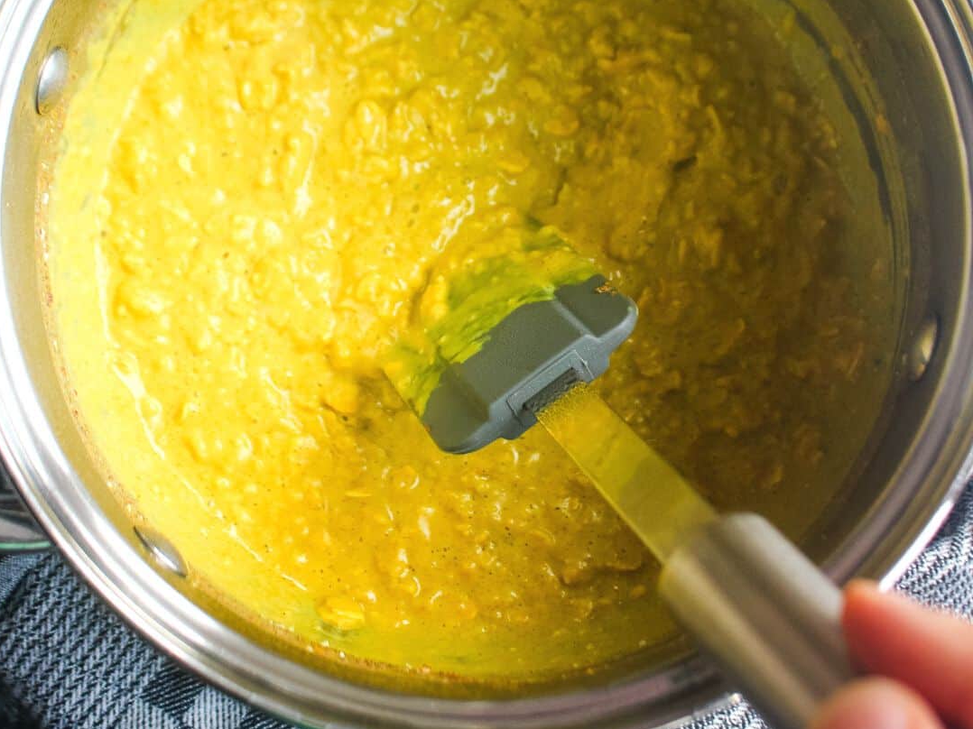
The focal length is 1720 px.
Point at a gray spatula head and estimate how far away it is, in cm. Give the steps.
Position in the image: (527, 365)
Endpoints: (431, 435), (625, 296)
Size in pixels = √((625 − 431)² + (435 − 296)²) = 239 px
Actual size ≈ 5.7 cm
Depth = focal length × actual size ÷ size in pixels = 1720 × 5.7 ÷ 239 = 41.0 cm
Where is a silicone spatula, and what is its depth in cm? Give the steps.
Position in the image: (653, 496)
Endpoints: (449, 293), (835, 687)
Size in pixels = √((835 − 449)² + (687 − 293)²) = 552 px
Actual size ≈ 12.4 cm
Depth = focal length × actual size ÷ size in pixels = 1720 × 12.4 ÷ 552 = 38.6 cm
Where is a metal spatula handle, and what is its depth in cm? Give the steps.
Position in the image: (763, 616)
Endpoints: (699, 527), (820, 703)
Size in pixels = √((820 − 699)² + (703 − 527)²) = 214 px
Actual size ≈ 3.8 cm
Depth = focal length × actual size ÷ size in pixels = 1720 × 3.8 ÷ 214 = 30.5 cm
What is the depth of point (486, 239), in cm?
44.8
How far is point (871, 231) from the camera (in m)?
0.43
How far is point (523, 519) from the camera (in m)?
0.44
